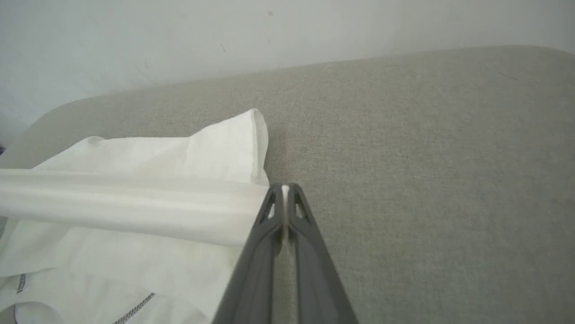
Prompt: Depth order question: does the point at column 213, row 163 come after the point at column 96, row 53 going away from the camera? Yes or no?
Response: no

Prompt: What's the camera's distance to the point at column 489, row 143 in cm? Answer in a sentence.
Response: The point at column 489, row 143 appears at a camera distance of 19.3 cm.

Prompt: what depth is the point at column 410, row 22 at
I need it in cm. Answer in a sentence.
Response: The distance between the lens and the point at column 410, row 22 is 38.9 cm.

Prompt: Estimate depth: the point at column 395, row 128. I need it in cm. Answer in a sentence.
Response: The camera is separated from the point at column 395, row 128 by 22.5 cm.

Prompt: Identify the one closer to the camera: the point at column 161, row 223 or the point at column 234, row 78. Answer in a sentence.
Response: The point at column 161, row 223 and the point at column 234, row 78 differ in depth, and the closer of them is the point at column 161, row 223.

